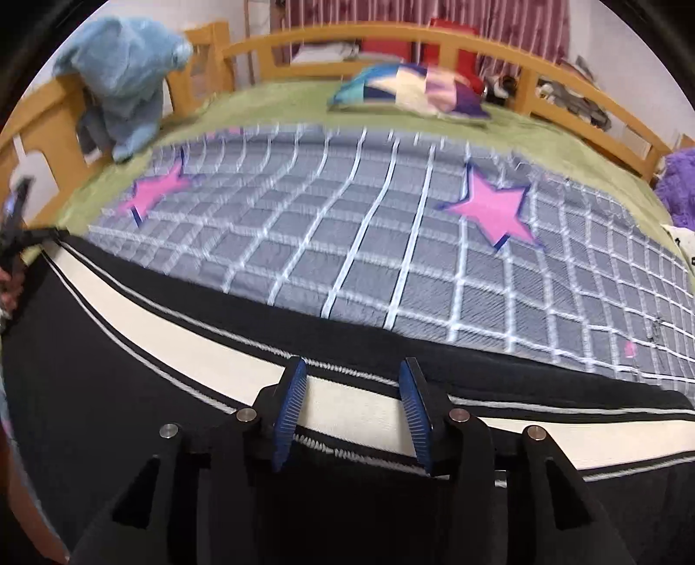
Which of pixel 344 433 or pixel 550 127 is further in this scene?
pixel 550 127

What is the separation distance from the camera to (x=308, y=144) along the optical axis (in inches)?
12.16

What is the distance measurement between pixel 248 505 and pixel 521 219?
1.045ft

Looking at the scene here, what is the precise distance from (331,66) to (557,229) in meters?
0.908

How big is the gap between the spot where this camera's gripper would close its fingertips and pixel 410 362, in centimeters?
2.9

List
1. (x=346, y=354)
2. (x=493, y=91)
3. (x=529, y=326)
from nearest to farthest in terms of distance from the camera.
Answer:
(x=346, y=354)
(x=529, y=326)
(x=493, y=91)

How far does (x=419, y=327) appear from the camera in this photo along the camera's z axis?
17.2 centimetres

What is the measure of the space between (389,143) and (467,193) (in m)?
0.111

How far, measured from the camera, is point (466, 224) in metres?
0.236

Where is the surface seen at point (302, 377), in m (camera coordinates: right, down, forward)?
(-0.022, 0.036, 0.114)

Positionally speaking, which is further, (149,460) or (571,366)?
(571,366)

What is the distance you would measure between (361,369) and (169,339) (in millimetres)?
129

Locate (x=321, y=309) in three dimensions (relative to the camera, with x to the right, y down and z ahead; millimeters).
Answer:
(-22, 9, 182)

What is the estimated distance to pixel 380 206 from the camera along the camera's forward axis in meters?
0.250

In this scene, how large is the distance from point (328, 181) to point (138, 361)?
257mm

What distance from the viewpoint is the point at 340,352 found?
0.461 feet

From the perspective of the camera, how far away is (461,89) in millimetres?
461

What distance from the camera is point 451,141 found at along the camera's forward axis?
1.231ft

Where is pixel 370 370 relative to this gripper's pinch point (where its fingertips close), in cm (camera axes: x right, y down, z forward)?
(0.8, 0.2, 0.5)

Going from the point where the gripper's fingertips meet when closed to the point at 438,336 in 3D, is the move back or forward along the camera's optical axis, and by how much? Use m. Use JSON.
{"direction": "forward", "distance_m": 0.038}

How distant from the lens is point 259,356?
0.142 meters

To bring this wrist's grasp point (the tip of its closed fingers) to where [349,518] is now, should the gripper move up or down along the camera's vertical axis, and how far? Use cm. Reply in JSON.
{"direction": "down", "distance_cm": 6.7}

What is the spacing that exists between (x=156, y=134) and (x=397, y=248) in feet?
2.614

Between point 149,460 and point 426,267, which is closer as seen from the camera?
point 149,460

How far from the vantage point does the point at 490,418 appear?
11.4 cm

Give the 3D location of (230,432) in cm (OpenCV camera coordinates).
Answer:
(-3.7, 4.1, 6.7)

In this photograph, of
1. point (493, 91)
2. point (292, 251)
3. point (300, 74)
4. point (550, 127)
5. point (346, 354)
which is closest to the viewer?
point (346, 354)
